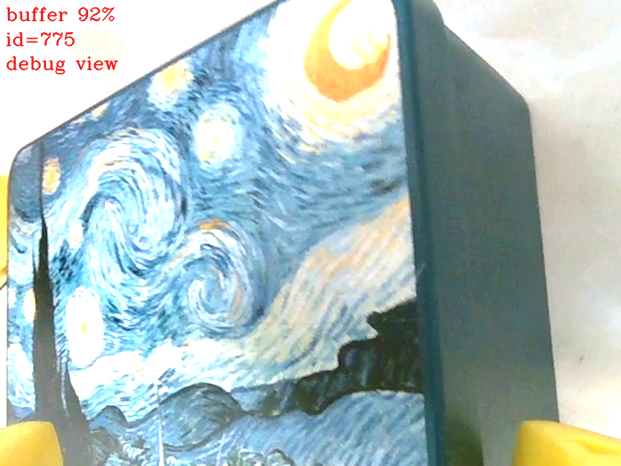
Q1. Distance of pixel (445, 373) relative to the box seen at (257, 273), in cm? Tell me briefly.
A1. That's roughly 4.3 centimetres.

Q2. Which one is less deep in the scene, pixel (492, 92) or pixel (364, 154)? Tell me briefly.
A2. Pixel (364, 154), it seems.

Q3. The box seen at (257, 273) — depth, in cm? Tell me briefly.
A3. The box seen at (257, 273) sits about 10.6 centimetres away.

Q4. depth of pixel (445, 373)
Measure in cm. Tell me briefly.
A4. 8.1 centimetres or so.

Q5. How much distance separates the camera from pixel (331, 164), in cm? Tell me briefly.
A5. 9.6 centimetres or so.

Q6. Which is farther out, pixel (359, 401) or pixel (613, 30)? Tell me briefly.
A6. That would be pixel (613, 30).

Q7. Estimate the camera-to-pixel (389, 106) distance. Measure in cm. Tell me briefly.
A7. About 8.9 centimetres.

